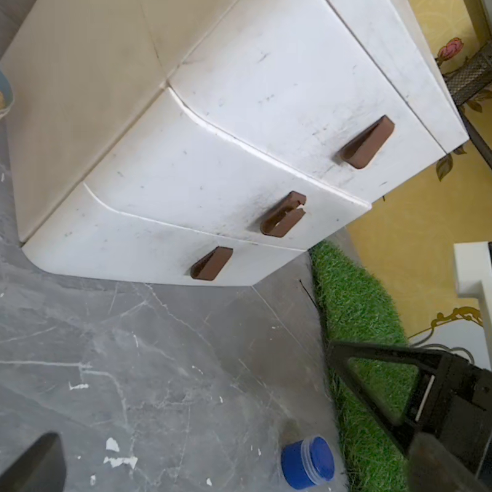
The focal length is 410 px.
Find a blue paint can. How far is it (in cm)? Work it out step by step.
Location: (307, 459)
Edges: (282, 471), (332, 455)
Size in the image = sqrt((332 - 282)^2 + (471 - 455)^2) = 52 px
True size ≈ 4.5 cm
Depth = focal length * true size / size in the image = 410 * 4.5 / 52 = 35.5 cm
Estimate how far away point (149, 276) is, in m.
0.334
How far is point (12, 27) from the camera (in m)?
0.381
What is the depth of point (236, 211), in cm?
29.3
